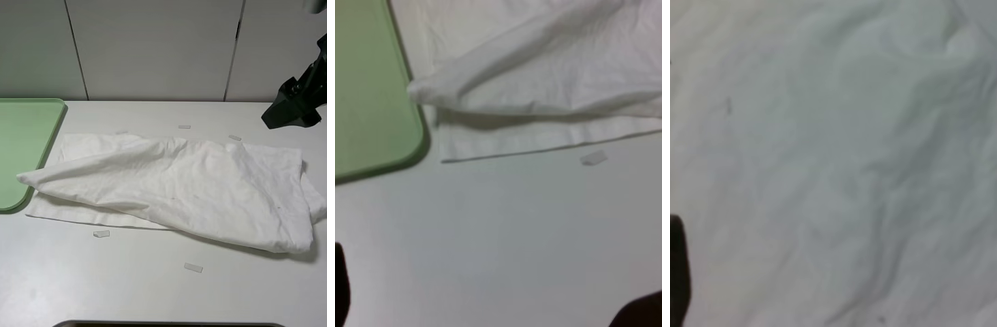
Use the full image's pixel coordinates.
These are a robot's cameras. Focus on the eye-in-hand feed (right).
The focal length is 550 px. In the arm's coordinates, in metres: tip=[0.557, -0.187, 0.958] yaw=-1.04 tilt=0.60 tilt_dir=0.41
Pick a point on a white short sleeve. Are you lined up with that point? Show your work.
White short sleeve: at (818, 117)
Where the gripper would land if lowered vertically: (862, 234)
Offset right in the picture ≈ -0.026 m
Offset up in the picture ≈ 0.069 m
Picture right, in the arm's axes = (cos(yaw), sin(yaw)) = (cos(-1.04), sin(-1.04)) = (0.506, -0.862)
Picture up, in the arm's axes = (-sin(yaw), cos(yaw)) = (0.862, 0.506)
Move = offset right × picture right + offset up × picture up = -0.026 × (0.506, -0.862) + 0.069 × (0.862, 0.506) = (0.046, 0.057) m
New position = tip + move = (0.557, -0.187) + (0.046, 0.057) = (0.603, -0.130) m
Distance to move = √(0.046² + 0.057²) = 0.073 m
Lined up (within 0.02 m)? 0.073 ≥ 0.02, so no
